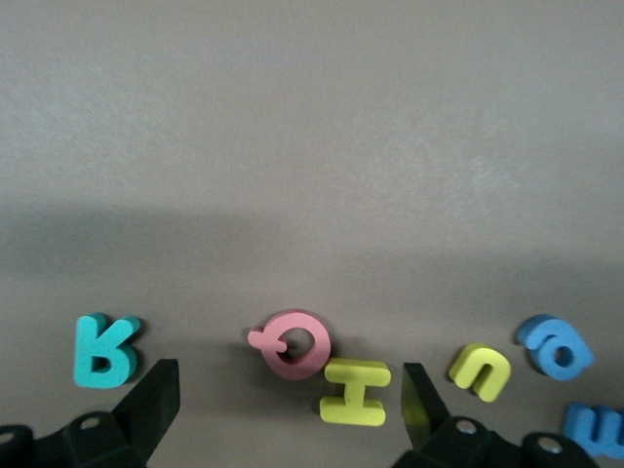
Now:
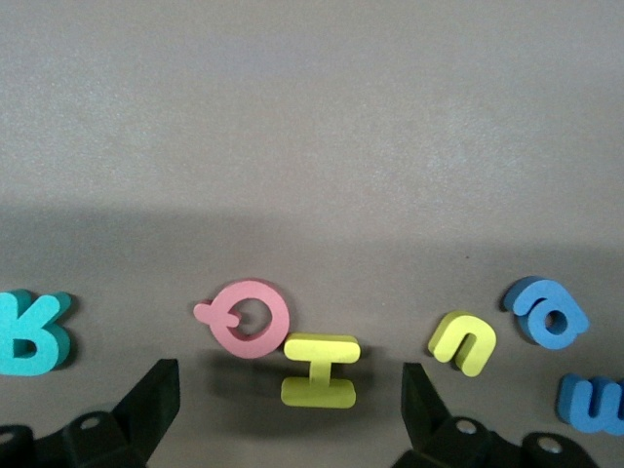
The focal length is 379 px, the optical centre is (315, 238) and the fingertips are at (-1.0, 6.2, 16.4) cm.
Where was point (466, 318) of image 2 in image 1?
[484, 350]
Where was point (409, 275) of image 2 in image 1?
[434, 309]
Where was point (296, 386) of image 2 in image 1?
[333, 405]
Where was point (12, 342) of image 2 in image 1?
[90, 359]
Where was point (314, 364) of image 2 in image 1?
[349, 386]
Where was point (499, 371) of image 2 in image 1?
[513, 398]
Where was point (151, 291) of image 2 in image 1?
[209, 317]
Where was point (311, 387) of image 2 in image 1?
[346, 406]
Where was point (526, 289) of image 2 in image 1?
[538, 326]
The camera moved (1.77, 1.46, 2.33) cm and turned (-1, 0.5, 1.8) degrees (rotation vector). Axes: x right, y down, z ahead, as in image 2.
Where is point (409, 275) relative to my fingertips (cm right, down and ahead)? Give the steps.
In image 1: (434, 309)
Lens distortion: small
Without the rotation = (434, 309) rotated by (1, -0.5, -1.8) degrees = (432, 298)
Disparity in x = 432 - 409 = 23 px
Pixels from centre = 432 - 315 = 117 px
Depth = (focal length * move right - pixels from centre * move ahead) / disparity = (379 * 1.77 - 117 * 2.33) / 23 = (670.83 - 272.61) / 23 = 398.22 / 23 = 17.3 cm
Right of the camera = (x - centre x) * depth / focal length = (409 - 315) * 17.3 / 379 = 4.3 cm
Down from the camera = (y - centre y) * depth / focal length = (275 - 238) * 17.3 / 379 = 1.7 cm
Offset = (right, down, depth) - fingertips = (4.3, 1.7, 17.3) - (-1.0, 6.2, 16.4) = (5.3, -4.5, 0.9) cm
If I closed now, would that point be between the fingertips? no
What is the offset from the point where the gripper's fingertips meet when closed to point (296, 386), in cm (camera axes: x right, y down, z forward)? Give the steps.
In image 1: (333, 405)
Lens distortion: small
Without the rotation = (333, 405) rotated by (1, -0.5, -1.8) degrees = (335, 397)
Disparity in x = 335 - 296 = 39 px
Pixels from centre = 335 - 315 = 20 px
Depth = (focal length * move right - pixels from centre * move ahead) / disparity = (379 * 1.77 - 20 * 2.33) / 39 = (670.83 - 46.6) / 39 = 624.23 / 39 = 16.0 cm
Right of the camera = (x - centre x) * depth / focal length = (296 - 315) * 16.0 / 379 = -0.8 cm
Down from the camera = (y - centre y) * depth / focal length = (386 - 238) * 16.0 / 379 = 6.2 cm
Offset = (right, down, depth) - fingertips = (-0.8, 6.2, 16.0) - (-1.0, 6.2, 16.4) = (0.2, 0.0, -0.4) cm
If I closed now, would that point be between the fingertips? yes
